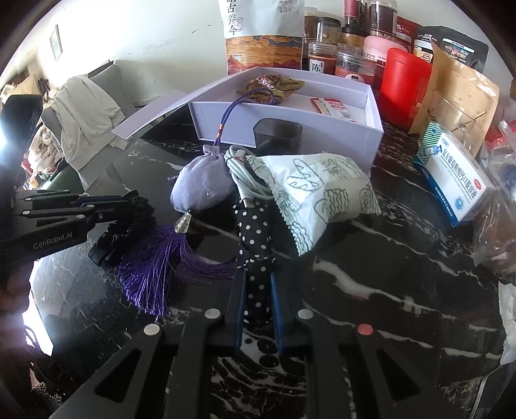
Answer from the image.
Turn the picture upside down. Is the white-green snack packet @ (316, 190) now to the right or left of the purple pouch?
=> left
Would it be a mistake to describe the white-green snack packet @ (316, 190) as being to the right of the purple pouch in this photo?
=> no
